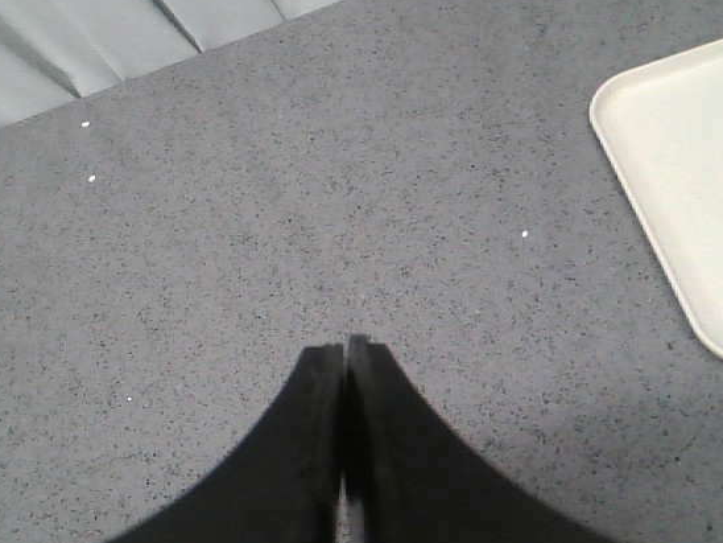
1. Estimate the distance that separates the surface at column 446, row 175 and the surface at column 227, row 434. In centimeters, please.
23.5 cm.
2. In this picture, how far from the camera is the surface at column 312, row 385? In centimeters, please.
10.1 cm.
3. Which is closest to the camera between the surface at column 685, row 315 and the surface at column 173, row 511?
The surface at column 173, row 511.
